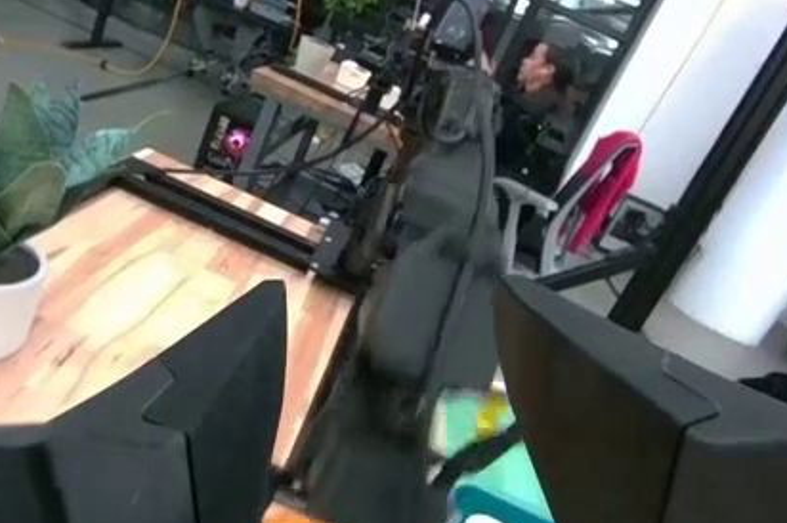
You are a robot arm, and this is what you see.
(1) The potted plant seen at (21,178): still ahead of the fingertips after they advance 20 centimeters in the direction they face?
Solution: yes
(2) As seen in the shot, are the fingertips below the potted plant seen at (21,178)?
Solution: yes
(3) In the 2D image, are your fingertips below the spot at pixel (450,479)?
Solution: no
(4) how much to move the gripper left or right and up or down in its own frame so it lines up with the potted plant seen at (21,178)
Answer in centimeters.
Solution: left: 22.5 centimeters, down: 7.8 centimeters
